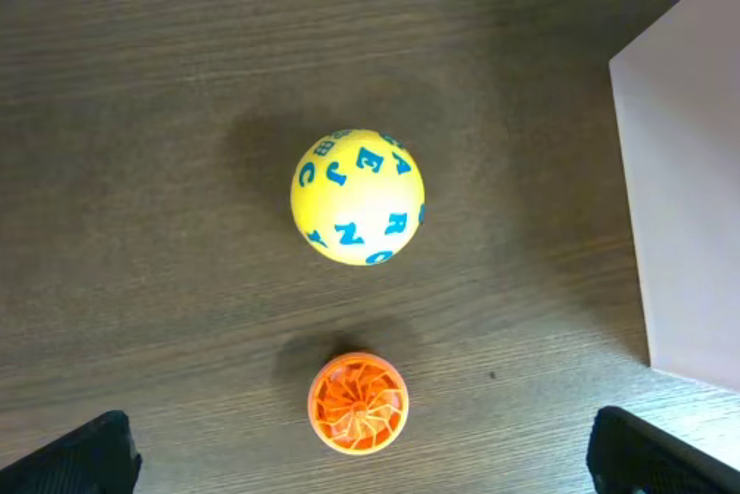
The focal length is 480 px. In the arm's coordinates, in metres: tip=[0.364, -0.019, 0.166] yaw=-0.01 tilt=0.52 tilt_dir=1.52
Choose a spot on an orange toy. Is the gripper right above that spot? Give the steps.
Orange toy: pixel (357, 403)
Spot straight below the gripper: (358, 350)
Offset right in the picture ≈ 0.000 m
Offset up in the picture ≈ -0.025 m
Picture right, in the arm's axes = (cos(yaw), sin(yaw)) = (cos(-0.01), sin(-0.01)) = (1.000, -0.010)
Picture up, in the arm's axes = (-sin(yaw), cos(yaw)) = (0.010, 1.000)
Move = offset right × picture right + offset up × picture up = 0.000 × (1.000, -0.010) + (-0.025) × (0.010, 1.000) = (0.000, -0.025) m
Target = tip + move = (0.364, -0.019) + (0.000, -0.025) = (0.364, -0.044) m
Length of the move = √(0.000² + (-0.025)²) = 0.025 m
Lined up (within 0.02 m)? 0.025 ≥ 0.02, so no
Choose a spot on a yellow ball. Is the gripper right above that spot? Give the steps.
Yellow ball: pixel (357, 189)
Spot straight below the gripper: (358, 350)
Offset right in the picture ≈ -0.002 m
Offset up in the picture ≈ 0.075 m
Picture right, in the arm's axes = (cos(yaw), sin(yaw)) = (cos(-0.01), sin(-0.01)) = (1.000, -0.010)
Picture up, in the arm's axes = (-sin(yaw), cos(yaw)) = (0.010, 1.000)
Move = offset right × picture right + offset up × picture up = -0.002 × (1.000, -0.010) + 0.075 × (0.010, 1.000) = (-0.001, 0.075) m
Target = tip + move = (0.364, -0.019) + (-0.001, 0.075) = (0.363, 0.056) m
Length of the move = √((-0.001)² + 0.075²) = 0.075 m
Lined up (within 0.02 m)? 0.075 ≥ 0.02, so no
